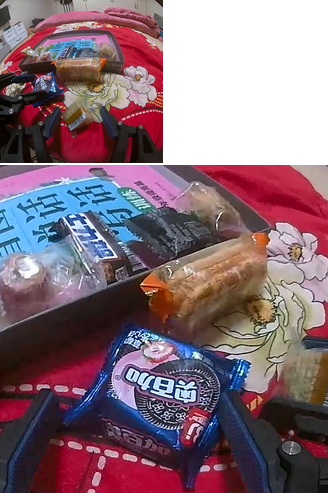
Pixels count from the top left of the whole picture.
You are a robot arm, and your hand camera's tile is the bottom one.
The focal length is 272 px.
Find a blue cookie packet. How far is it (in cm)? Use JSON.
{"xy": [161, 401], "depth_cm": 11.7}
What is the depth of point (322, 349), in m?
0.137
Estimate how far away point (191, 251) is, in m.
0.178
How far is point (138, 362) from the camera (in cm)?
12.7
